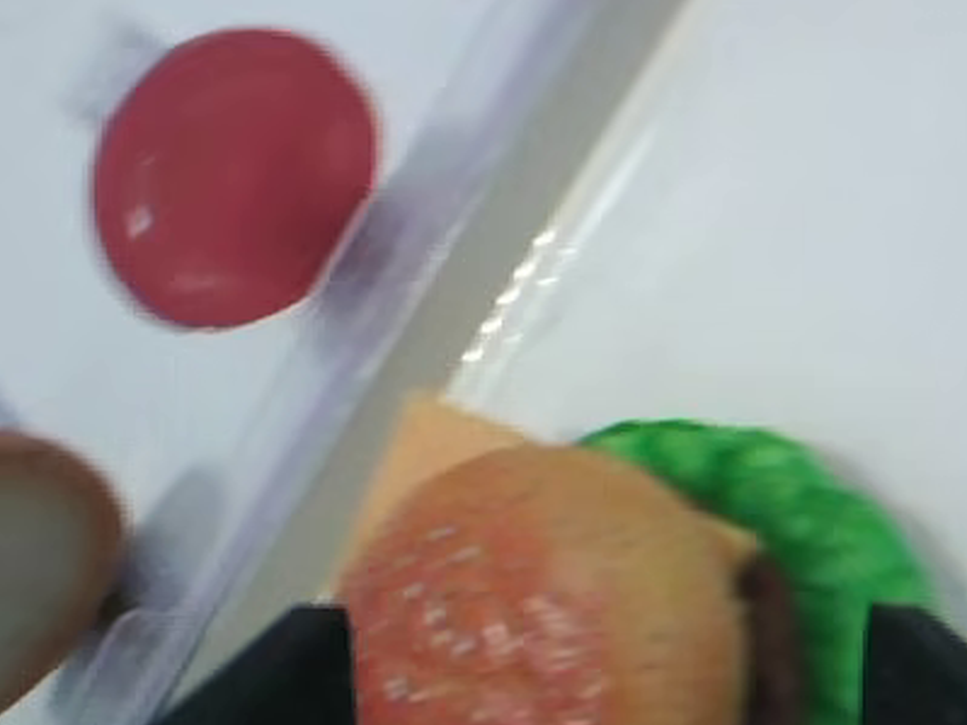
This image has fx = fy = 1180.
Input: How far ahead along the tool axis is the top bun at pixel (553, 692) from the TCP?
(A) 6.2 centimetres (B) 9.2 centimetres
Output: (A) 6.2 centimetres
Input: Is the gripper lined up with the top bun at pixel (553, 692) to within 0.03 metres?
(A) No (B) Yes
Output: (A) No
